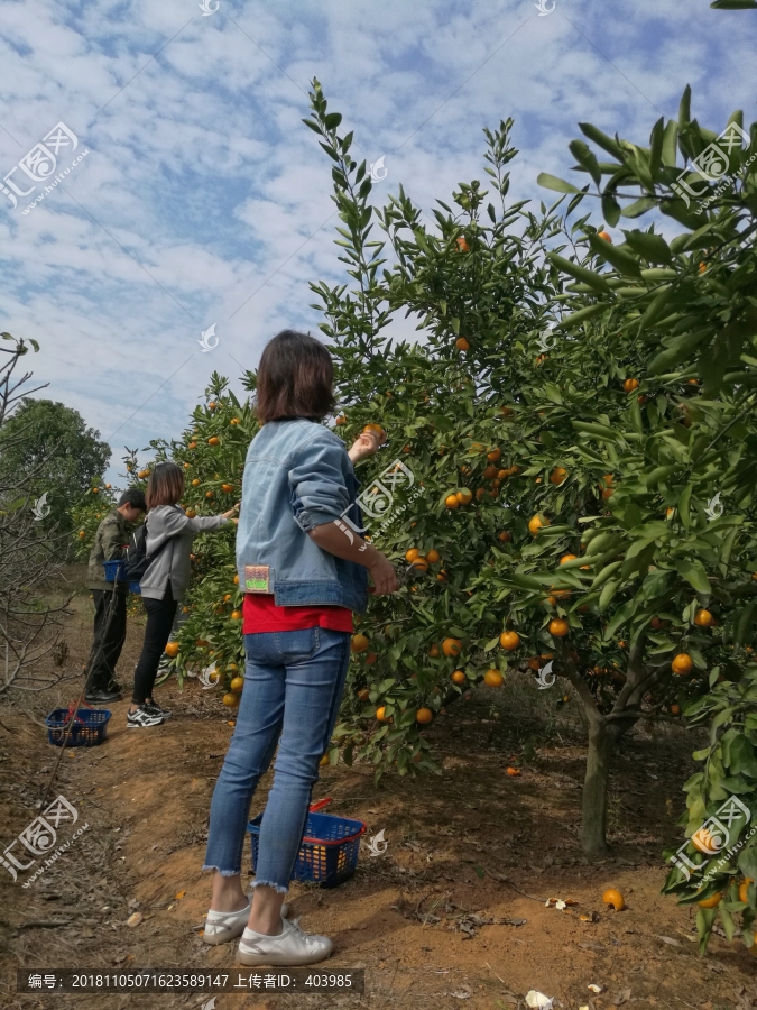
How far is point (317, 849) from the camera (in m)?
2.506
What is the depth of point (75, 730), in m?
4.559
